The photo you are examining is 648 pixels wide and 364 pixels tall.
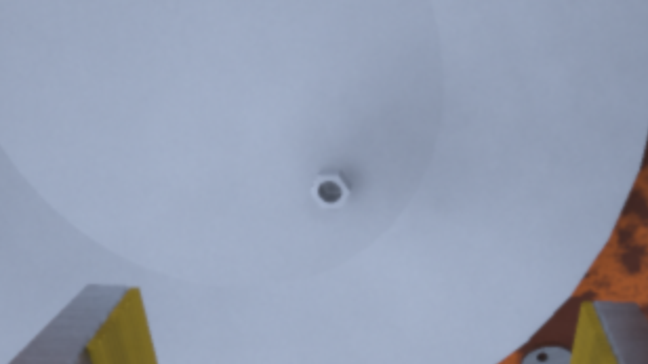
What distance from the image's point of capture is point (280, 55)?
158 mm

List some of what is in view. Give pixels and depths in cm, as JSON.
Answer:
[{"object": "plate", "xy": [211, 104], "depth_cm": 16.7}, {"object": "nut", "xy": [322, 194], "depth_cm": 17.0}]

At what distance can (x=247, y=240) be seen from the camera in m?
0.183

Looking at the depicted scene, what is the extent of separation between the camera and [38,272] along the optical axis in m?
0.193

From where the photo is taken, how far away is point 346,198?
166 mm
